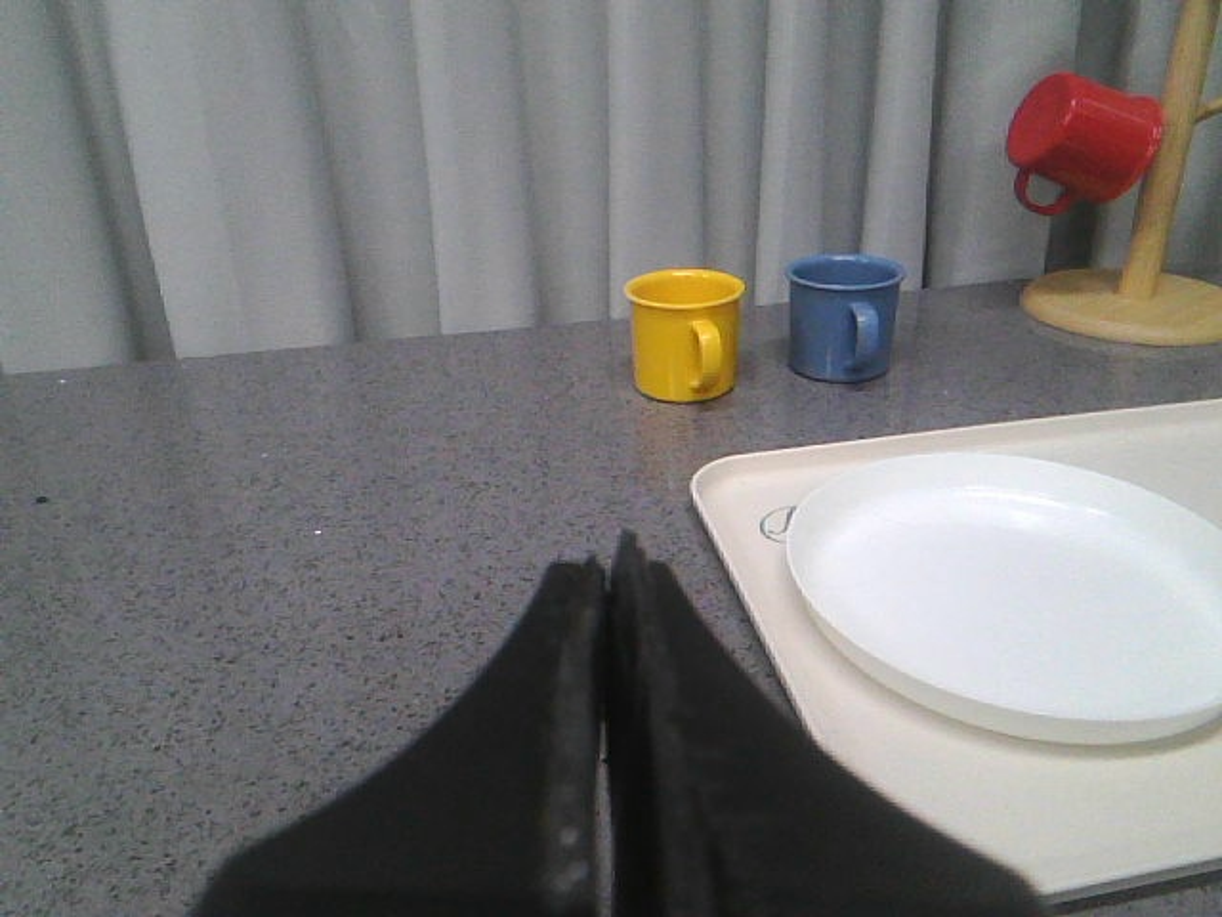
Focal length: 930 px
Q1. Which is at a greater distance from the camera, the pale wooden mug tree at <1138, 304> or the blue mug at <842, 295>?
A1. pale wooden mug tree

